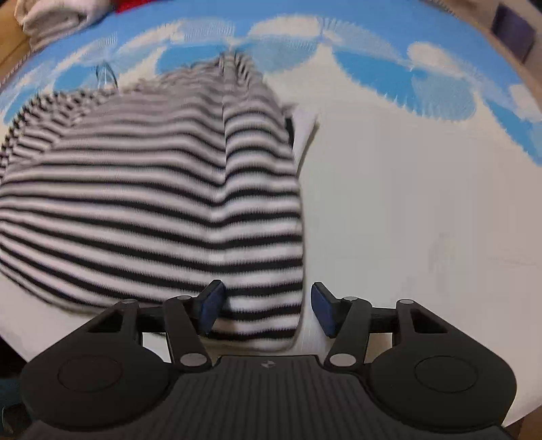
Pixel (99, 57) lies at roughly 38.1 centimetres from the camera.
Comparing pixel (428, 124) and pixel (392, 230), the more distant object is pixel (428, 124).
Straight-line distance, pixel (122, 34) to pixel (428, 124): 72.4 centimetres.
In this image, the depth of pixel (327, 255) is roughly 20.1 centimetres.
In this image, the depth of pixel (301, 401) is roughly 4.4 centimetres.
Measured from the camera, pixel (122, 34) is 43.4 centimetres away.
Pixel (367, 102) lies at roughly 27.5 centimetres from the camera.
